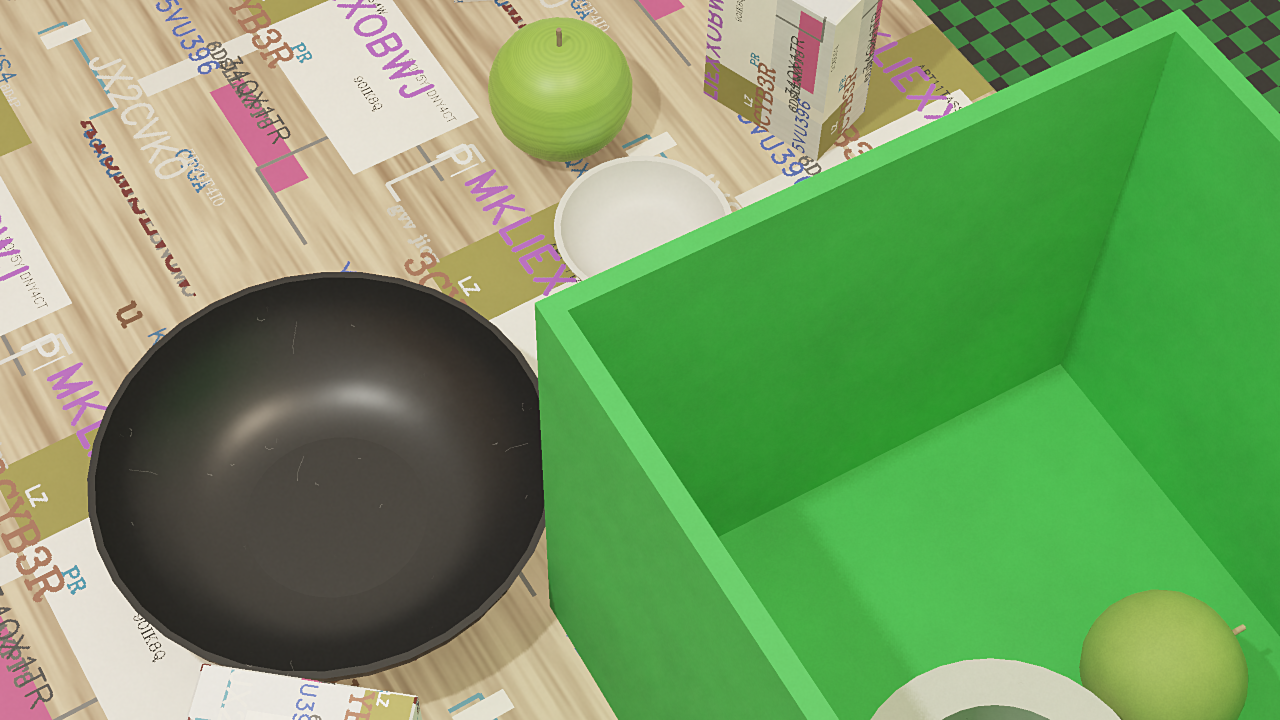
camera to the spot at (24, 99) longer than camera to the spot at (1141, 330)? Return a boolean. true
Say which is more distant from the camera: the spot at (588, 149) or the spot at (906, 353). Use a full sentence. Checking the spot at (588, 149) against the spot at (906, 353), the farther from the camera turns out to be the spot at (588, 149).
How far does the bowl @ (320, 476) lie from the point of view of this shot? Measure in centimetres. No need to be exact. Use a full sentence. From the viewpoint of this photo, the bowl @ (320, 476) is 86 cm away.
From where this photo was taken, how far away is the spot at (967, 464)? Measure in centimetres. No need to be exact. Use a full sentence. The spot at (967, 464) is at a depth of 87 cm.
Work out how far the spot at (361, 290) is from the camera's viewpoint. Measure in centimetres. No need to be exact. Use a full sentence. The z-distance from the camera to the spot at (361, 290) is 87 cm.
